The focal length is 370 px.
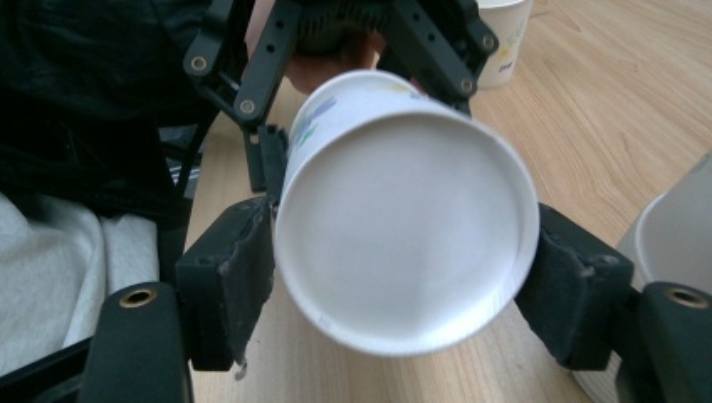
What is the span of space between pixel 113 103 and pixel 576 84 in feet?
1.301

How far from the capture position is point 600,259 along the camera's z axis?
0.218 ft

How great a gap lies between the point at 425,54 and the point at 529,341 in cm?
16.0

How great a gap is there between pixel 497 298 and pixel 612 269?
0.021 m

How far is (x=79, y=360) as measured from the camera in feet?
0.206

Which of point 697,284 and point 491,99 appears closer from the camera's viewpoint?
point 697,284

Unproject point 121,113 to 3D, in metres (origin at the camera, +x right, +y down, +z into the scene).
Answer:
(-0.196, -0.074, 0.305)

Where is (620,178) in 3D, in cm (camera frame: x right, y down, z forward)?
(18.5, -1.6, 25.3)

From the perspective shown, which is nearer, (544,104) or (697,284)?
(697,284)

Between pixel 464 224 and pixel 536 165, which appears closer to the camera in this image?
pixel 464 224

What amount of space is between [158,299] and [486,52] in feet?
0.479

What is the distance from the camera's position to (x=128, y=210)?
33.5cm

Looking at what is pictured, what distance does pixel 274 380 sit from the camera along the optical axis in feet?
0.687

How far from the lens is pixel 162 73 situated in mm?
282

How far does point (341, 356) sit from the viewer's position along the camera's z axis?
211 millimetres

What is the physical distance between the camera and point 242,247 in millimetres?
74

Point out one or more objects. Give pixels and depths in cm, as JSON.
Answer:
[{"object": "cup", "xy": [403, 234], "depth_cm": 7.1}]

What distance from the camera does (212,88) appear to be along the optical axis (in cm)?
13.5
